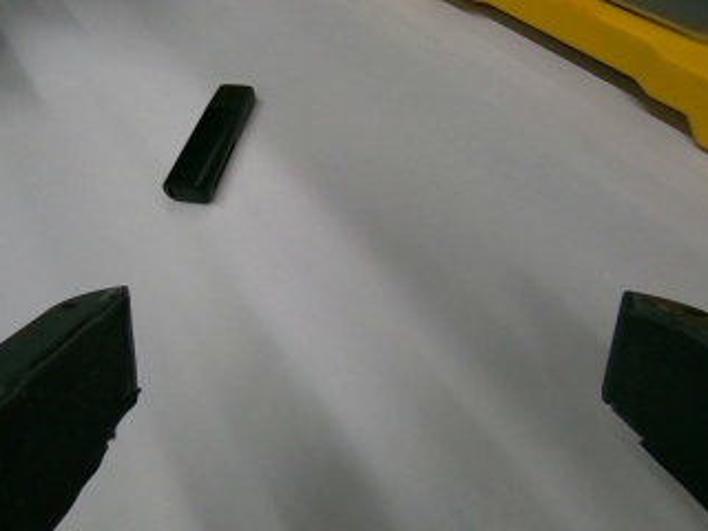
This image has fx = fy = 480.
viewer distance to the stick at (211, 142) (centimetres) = 18.3
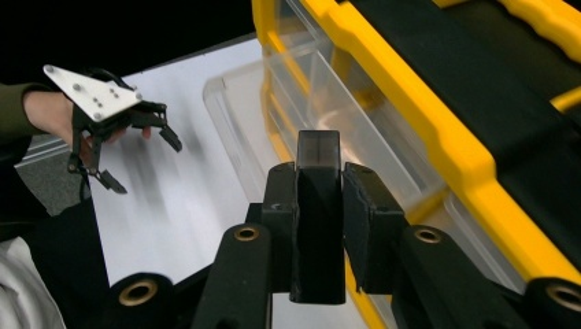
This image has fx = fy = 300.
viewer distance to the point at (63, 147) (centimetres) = 128.5
